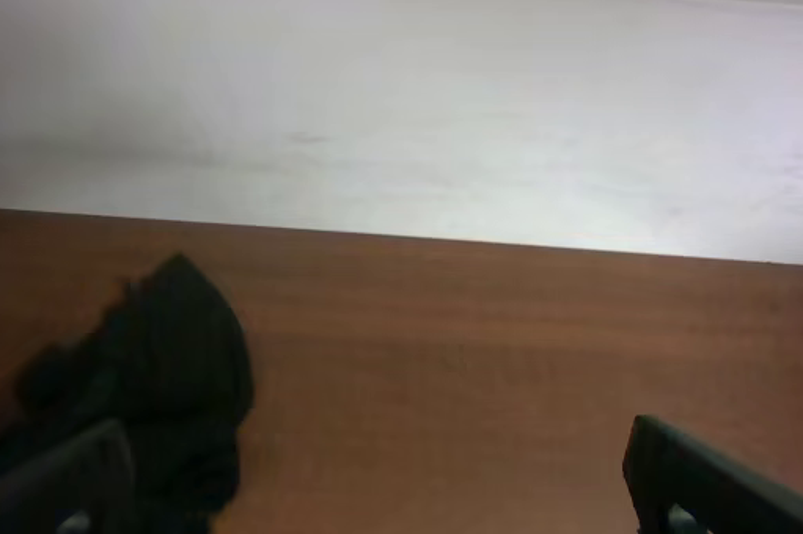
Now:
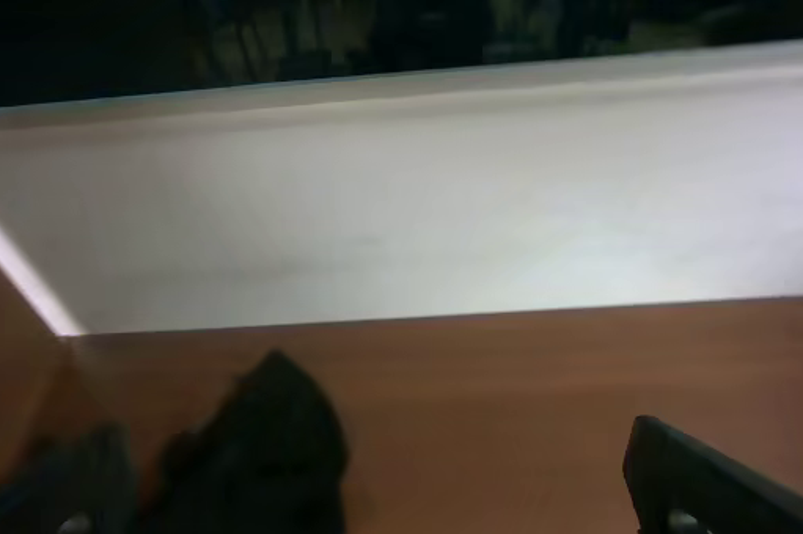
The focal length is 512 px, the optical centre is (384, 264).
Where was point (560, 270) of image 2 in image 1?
[537, 204]
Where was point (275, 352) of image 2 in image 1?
[179, 256]
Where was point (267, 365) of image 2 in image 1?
[168, 271]
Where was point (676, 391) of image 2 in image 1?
[636, 360]
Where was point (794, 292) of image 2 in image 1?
[783, 261]
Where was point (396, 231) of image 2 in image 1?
[342, 129]
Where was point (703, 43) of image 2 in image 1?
out of view
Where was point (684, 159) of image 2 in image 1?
[730, 92]
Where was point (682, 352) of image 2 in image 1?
[652, 315]
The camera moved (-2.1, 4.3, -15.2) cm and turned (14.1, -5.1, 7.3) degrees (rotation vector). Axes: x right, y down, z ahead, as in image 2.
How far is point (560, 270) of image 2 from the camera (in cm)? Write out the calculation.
In image 1: (537, 204)
Lens distortion: small
Corrected for the turn = (537, 204) rotated by (-14.1, 5.1, -7.3) degrees = (587, 308)
Parallax in y = 308 − 270 = 38 px
Pixels from centre = 308 − 264 = 44 px
Depth = (focal length × move down − pixels from centre × move ahead) ÷ parallax = (512 × 4.3 − 44 × (-15.2)) ÷ 38 = (2201.6 − (-668.8)) ÷ 38 = 2870.4 ÷ 38 = 75.5 cm
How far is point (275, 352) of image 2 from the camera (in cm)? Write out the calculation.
In image 1: (179, 256)
Lens distortion: small
Corrected for the turn = (179, 256) rotated by (-14.1, 5.1, -7.3) degrees = (233, 406)
Parallax in y = 406 − 352 = 54 px
Pixels from centre = 406 − 264 = 142 px
Depth = (focal length × move down − pixels from centre × move ahead) ÷ parallax = (512 × 4.3 − 142 × (-15.2)) ÷ 54 = (2201.6 − (-2158.4)) ÷ 54 = 4360 ÷ 54 = 80.7 cm
